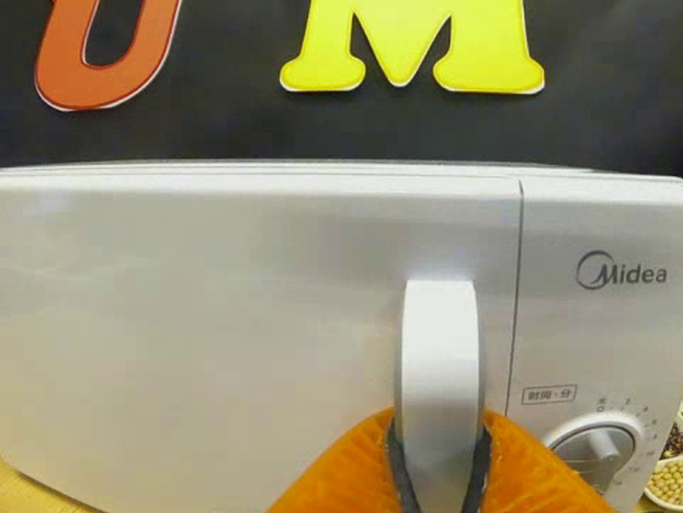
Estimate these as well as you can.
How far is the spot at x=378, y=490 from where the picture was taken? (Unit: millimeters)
around 98 millimeters
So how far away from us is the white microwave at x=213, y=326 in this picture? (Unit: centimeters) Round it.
around 14 centimeters
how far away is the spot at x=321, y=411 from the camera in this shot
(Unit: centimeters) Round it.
around 14 centimeters
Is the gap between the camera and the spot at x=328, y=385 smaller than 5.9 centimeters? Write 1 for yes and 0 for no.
0
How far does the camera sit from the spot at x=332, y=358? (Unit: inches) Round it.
around 5 inches
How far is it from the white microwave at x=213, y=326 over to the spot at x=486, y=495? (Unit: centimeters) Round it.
around 10 centimeters
